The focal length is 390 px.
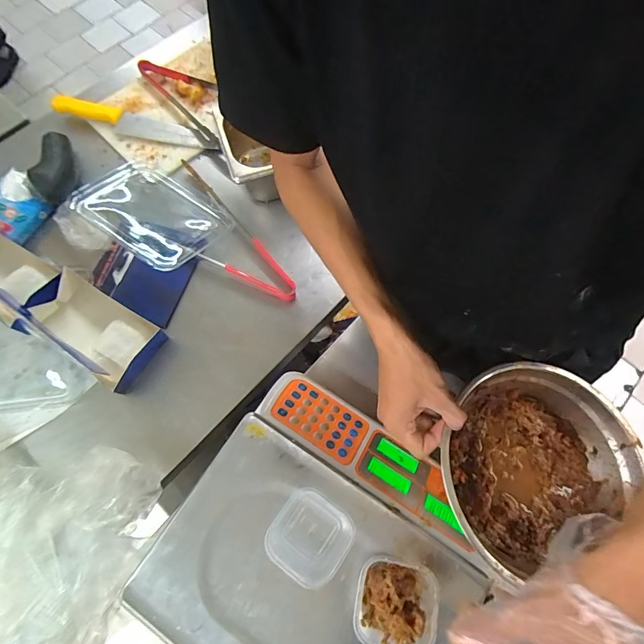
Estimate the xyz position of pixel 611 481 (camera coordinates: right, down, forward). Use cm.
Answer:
(33.6, 18.5, 45.4)

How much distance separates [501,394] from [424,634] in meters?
0.274

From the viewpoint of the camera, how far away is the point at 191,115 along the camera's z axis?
2.499 ft

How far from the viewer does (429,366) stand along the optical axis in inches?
15.59

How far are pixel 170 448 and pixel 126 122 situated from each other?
0.616 meters

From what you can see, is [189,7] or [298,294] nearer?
[298,294]

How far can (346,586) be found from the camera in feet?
1.376

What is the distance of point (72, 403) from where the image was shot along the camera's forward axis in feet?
1.933

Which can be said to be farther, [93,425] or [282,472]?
[93,425]

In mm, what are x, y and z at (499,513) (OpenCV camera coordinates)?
(203, 220, 446)

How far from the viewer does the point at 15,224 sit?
2.149ft

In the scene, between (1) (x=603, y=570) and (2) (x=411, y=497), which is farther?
(2) (x=411, y=497)

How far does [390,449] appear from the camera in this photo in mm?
509

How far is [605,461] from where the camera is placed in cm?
46.2

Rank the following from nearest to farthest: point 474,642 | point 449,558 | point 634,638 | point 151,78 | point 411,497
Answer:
point 634,638
point 474,642
point 449,558
point 411,497
point 151,78

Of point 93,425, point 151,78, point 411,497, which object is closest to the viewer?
point 411,497

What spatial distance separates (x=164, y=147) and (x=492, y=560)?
818 millimetres

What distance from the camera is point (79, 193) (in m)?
0.666

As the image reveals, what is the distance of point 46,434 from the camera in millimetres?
576

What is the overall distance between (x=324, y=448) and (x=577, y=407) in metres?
0.313

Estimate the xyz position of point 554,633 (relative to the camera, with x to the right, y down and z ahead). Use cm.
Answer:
(14.8, 19.8, 24.8)

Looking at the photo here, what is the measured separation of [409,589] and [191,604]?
0.226 metres

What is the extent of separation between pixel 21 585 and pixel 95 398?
0.234 m
